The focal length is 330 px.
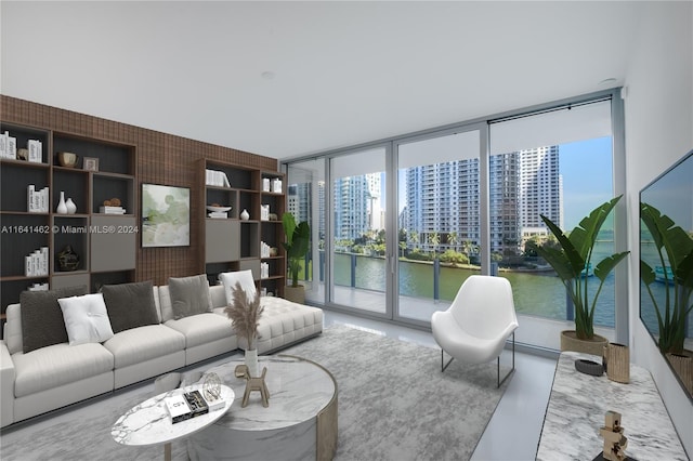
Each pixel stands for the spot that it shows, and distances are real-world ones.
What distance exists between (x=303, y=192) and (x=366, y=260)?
191 cm

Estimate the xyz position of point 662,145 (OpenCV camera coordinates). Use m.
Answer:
(1.73, -0.47, 1.79)

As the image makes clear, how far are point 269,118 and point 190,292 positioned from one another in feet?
7.75

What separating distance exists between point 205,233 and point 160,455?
3.20 metres

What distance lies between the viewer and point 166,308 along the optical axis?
3.70 meters

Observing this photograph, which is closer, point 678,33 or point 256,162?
point 678,33

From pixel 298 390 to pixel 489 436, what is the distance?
4.51ft

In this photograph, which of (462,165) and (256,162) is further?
(256,162)

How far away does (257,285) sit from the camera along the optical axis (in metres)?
5.60

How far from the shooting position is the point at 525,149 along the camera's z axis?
13.1 feet

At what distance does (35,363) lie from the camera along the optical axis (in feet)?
8.09

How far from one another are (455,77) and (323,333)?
346 cm

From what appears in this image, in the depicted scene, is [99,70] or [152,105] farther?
[152,105]

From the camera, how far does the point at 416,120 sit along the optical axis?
14.3 feet

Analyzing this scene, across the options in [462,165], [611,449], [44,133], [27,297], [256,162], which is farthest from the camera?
[256,162]

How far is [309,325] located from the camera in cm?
422

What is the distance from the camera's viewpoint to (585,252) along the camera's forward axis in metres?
3.15

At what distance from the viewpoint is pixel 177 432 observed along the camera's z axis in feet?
5.29

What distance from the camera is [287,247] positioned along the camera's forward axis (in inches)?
231

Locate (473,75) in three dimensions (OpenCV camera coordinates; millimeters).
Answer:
(1198, -1463, 3080)

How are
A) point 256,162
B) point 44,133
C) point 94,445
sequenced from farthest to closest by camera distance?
point 256,162
point 44,133
point 94,445

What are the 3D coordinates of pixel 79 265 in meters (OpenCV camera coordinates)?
(-3.07, 0.40, 3.76)

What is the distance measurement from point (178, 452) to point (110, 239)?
9.03ft
